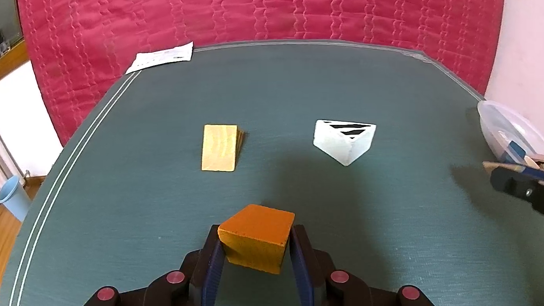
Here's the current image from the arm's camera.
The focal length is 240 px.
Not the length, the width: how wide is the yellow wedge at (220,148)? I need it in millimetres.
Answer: 34 millimetres or so.
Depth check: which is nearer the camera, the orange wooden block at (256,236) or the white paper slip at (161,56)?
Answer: The nearer one is the orange wooden block.
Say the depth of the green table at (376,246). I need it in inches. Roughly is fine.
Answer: It's about 6 inches away.
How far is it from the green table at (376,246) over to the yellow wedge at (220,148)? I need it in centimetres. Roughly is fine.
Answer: My estimate is 15 centimetres.
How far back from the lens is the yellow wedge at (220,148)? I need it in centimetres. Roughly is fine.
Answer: Roughly 21 centimetres from the viewpoint.
